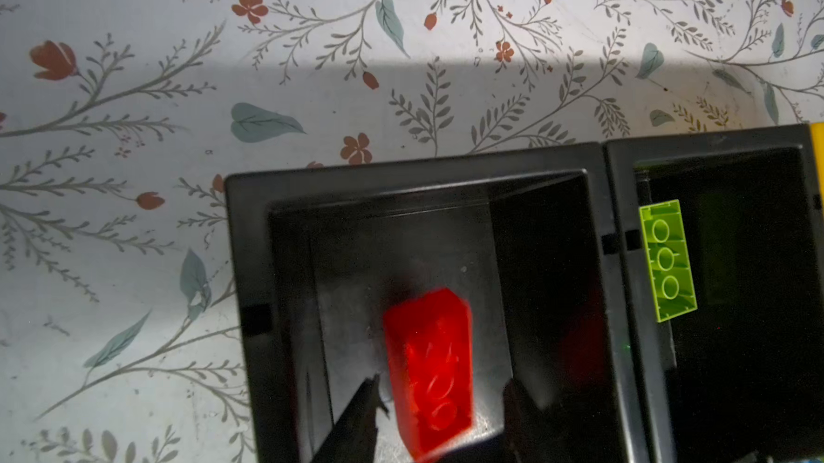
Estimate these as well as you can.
**Question:** Relative to the end green brick seen at (660, 216), which way, left or right in the camera view, is the gripper's sideways misalignment?
**Answer:** left

**Question:** If the gripper moved sideways into the end green brick seen at (660, 216), which side of the gripper, left or right, would lead into the contact, as the camera sees it?
**Answer:** right

